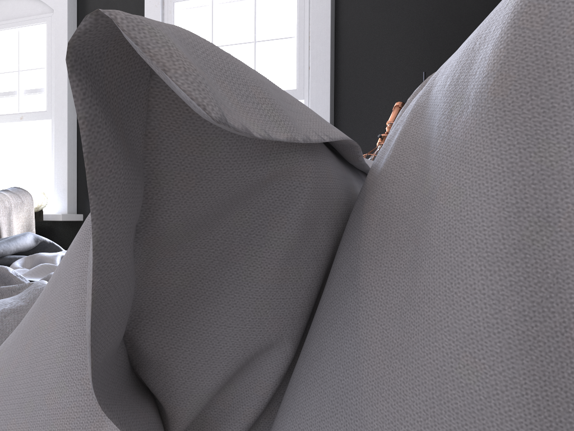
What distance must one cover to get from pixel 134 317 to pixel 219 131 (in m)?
0.15

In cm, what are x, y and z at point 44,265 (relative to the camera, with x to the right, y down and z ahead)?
(-74, 12, 152)

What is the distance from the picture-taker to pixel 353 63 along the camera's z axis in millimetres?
4227

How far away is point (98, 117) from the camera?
0.64ft

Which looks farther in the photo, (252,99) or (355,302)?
(355,302)

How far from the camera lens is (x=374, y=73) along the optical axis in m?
4.17

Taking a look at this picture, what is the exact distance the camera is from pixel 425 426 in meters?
0.24

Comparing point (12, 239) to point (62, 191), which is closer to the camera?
point (12, 239)

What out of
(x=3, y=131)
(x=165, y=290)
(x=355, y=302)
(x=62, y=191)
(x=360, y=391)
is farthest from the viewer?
(x=3, y=131)

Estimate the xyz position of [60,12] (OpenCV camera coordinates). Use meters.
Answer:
(-2.33, -2.18, 5.11)

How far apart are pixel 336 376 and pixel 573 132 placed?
0.60ft

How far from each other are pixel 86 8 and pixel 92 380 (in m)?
5.78

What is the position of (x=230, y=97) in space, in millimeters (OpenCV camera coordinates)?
(-24, -56, 216)

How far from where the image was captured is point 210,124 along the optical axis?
0.26 metres

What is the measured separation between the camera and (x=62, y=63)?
5.11 metres

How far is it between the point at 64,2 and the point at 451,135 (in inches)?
229

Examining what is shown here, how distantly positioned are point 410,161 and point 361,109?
4.04 metres

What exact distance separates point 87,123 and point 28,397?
310mm

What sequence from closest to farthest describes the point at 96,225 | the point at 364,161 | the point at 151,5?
the point at 96,225 < the point at 364,161 < the point at 151,5

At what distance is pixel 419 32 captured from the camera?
4040 millimetres

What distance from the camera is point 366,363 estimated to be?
283 mm

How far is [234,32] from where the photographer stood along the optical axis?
14.8ft

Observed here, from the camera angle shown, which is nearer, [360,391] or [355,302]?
[360,391]
